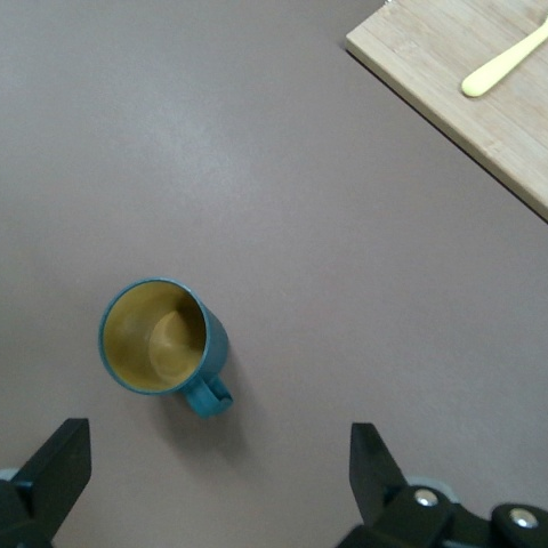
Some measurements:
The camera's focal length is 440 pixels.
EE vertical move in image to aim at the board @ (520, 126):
Up
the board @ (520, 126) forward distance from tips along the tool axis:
254 mm
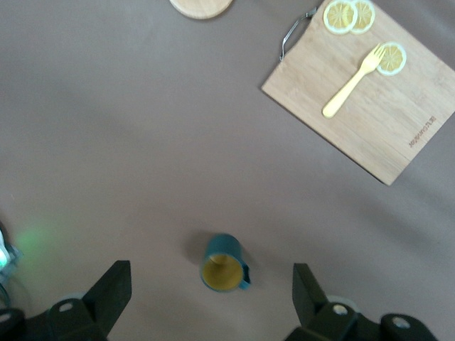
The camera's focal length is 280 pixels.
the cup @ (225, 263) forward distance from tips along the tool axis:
412 mm
